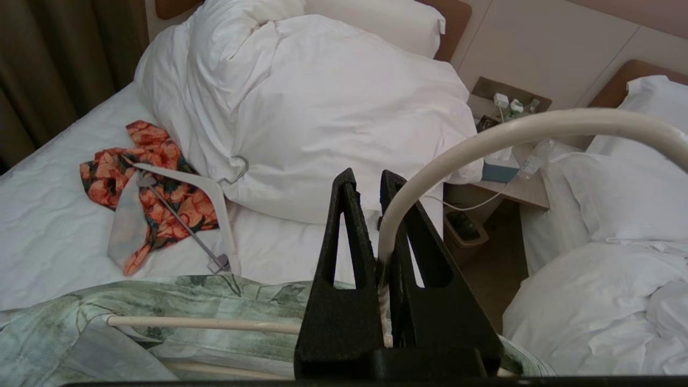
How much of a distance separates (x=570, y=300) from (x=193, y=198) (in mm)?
1089

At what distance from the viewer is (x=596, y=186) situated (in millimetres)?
1224

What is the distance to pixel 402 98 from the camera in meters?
0.955

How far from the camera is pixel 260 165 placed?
90.3cm

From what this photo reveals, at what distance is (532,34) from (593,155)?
53.7 cm

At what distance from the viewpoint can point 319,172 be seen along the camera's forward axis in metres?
0.874

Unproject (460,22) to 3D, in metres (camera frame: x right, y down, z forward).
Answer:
(0.448, -0.661, 1.336)

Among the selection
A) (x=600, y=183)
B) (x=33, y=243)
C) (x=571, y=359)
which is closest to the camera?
(x=33, y=243)

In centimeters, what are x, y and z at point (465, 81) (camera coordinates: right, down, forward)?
(53.9, -50.2, 155.4)

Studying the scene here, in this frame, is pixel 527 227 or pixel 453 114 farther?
pixel 527 227

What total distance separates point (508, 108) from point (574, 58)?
30.6 centimetres

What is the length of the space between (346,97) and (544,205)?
1.000 m

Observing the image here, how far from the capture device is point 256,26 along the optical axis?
0.911 metres

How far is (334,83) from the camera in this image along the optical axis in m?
0.892

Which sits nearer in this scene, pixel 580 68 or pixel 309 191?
pixel 309 191

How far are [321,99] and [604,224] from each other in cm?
101.3

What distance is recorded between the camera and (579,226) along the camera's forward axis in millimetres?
1225

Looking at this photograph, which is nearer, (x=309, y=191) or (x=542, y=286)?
(x=309, y=191)

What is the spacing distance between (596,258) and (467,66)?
0.912 meters

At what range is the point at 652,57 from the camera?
1.385 m

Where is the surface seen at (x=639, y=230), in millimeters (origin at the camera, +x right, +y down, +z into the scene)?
(938, 119, 1094)

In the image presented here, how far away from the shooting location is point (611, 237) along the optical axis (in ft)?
3.583

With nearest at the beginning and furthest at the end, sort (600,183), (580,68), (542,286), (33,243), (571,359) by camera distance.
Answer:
(33,243) → (571,359) → (542,286) → (600,183) → (580,68)
